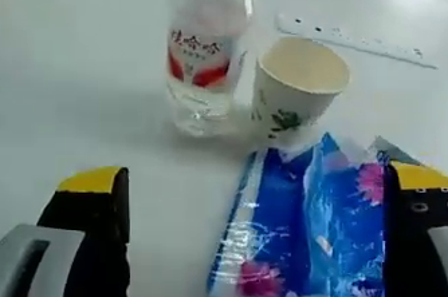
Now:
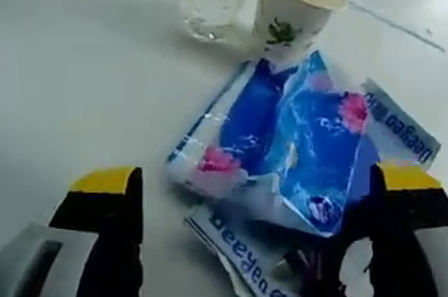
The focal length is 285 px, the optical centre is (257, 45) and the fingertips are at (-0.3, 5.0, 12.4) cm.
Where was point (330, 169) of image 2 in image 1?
[363, 247]
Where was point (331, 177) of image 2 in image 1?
[366, 254]
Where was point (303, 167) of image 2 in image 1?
[339, 256]
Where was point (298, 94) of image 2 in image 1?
[318, 186]
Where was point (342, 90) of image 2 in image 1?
[358, 162]
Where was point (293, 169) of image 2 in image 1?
[330, 263]
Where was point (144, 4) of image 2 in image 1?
[127, 101]
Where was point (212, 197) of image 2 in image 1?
out of view
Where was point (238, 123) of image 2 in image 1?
[264, 225]
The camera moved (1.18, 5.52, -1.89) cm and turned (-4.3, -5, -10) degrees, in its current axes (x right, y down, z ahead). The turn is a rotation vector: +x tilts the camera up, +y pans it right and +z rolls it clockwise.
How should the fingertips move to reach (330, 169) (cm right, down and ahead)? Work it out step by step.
Match in image 1: (363, 247)
Lens distortion: too large to triangulate
Depth ≈ 16.4 cm
Right of the camera ≈ 4.7 cm
Down from the camera ≈ 7.8 cm
From the fingertips = (right, down, depth) - fingertips = (4.7, 7.8, 16.4) - (-0.3, 5.0, 12.4) = (5.0, 2.8, 4.0) cm
Between the fingers? no
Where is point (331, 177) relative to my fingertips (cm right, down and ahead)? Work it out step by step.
Match in image 1: (366, 254)
Lens distortion: too large to triangulate
Depth ≈ 16.0 cm
Right of the camera ≈ 4.7 cm
Down from the camera ≈ 8.2 cm
From the fingertips = (right, down, depth) - fingertips = (4.7, 8.2, 16.0) - (-0.3, 5.0, 12.4) = (5.0, 3.2, 3.6) cm
Between the fingers? no
